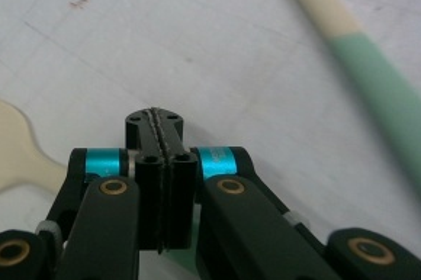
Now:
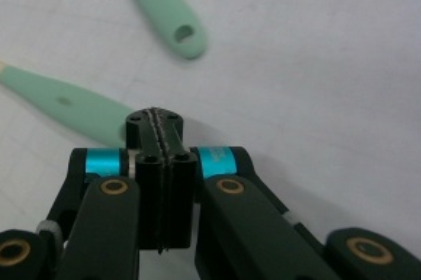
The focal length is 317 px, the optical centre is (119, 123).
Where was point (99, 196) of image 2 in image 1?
on the gripper
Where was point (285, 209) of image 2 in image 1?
on the gripper
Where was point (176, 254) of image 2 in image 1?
moved
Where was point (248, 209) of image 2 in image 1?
on the gripper
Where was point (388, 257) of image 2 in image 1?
on the gripper
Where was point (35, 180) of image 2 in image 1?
out of view
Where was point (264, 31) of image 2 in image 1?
out of view
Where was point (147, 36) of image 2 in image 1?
out of view
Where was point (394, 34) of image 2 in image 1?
out of view
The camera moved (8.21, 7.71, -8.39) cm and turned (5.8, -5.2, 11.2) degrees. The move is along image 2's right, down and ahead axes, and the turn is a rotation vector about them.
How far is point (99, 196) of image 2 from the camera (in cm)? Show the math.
Match in image 1: it moves with the camera, so can't triangulate
Depth by eye ≈ 6.6 cm
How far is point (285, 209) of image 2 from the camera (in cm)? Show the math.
Match in image 1: it moves with the camera, so can't triangulate
Depth by eye ≈ 6.7 cm
